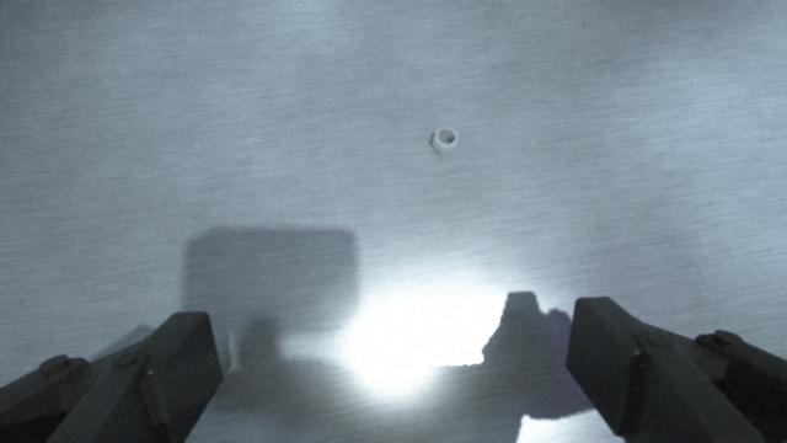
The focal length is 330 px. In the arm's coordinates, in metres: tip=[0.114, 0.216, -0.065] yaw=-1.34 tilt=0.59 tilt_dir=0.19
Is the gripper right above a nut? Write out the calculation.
Nut: at (445, 133)
Spot straight below the gripper: (392, 336)
Error right in the picture ≈ 0.025 m
Error up in the picture ≈ 0.080 m
Picture right, in the arm's axes = (cos(yaw), sin(yaw)) = (cos(-1.34), sin(-1.34)) = (0.229, -0.973)
Picture up, in the arm's axes = (-sin(yaw), cos(yaw)) = (0.973, 0.229)
Move = error right × picture right + error up × picture up = 0.025 × (0.229, -0.973) + 0.080 × (0.973, 0.229) = (0.084, -0.006) m
New position = tip + move = (0.114, 0.216) + (0.084, -0.006) = (0.198, 0.210) m
Distance to move = √(0.084² + (-0.006)²) = 0.084 m
Lined up (within 0.02 m)? 0.084 ≥ 0.02, so no
